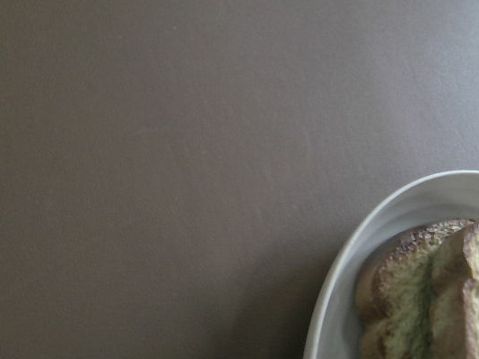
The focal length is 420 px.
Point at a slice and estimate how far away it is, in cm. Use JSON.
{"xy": [393, 282], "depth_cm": 16.1}
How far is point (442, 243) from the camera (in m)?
0.17
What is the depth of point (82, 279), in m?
0.15
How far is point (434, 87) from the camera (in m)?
0.24
